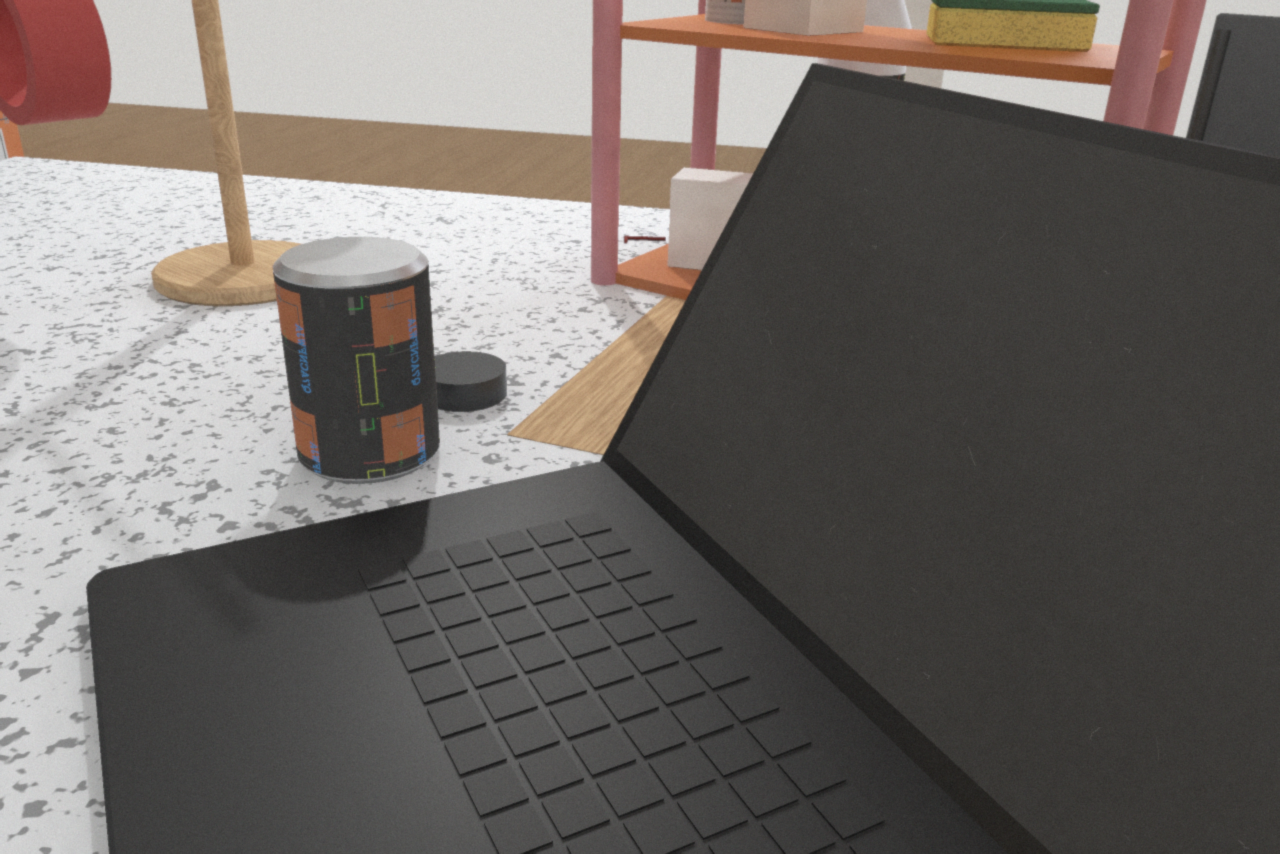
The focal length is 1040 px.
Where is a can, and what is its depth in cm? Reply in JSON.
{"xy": [359, 357], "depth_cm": 49.3}
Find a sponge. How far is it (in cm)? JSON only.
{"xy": [1014, 24], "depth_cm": 66.0}
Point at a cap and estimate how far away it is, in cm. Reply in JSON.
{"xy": [469, 381], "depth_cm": 60.3}
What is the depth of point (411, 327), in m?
0.50
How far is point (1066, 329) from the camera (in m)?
0.35
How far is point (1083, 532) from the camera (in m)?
0.32
